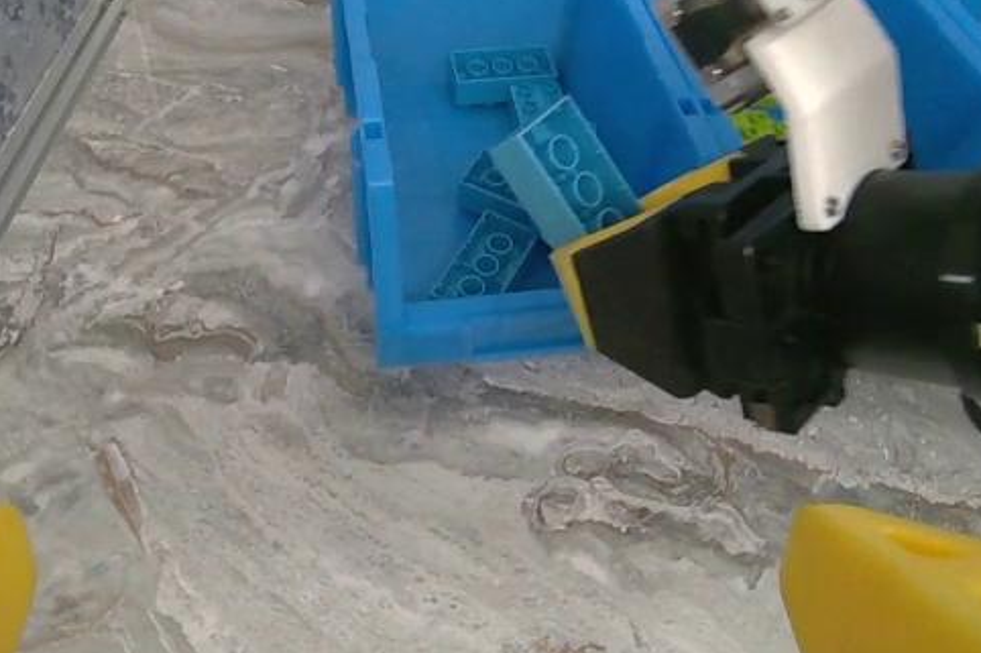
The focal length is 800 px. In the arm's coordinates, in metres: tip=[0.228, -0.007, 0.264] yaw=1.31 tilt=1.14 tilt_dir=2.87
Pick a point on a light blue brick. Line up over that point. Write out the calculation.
Light blue brick: at (554, 161)
Where the gripper would land: below the picture
Error right in the picture ≈ 0.055 m
Error up in the picture ≈ 0.171 m
Picture right, in the arm's axes = (cos(yaw), sin(yaw)) = (cos(1.31), sin(1.31)) = (0.258, 0.966)
Picture up, in the arm's axes = (-sin(yaw), cos(yaw)) = (-0.966, 0.258)
Move = error right * picture right + error up * picture up = 0.055 * (0.258, 0.966) + 0.171 * (-0.966, 0.258) = (-0.151, 0.097) m
Goal = tip + move = (0.228, -0.007) + (-0.151, 0.097) = (0.077, 0.090) m
Distance to move = sqrt((-0.151)^2 + 0.097^2) = 0.179 m
Already lined up (within 0.02 m)? 0.179 >= 0.02, so no
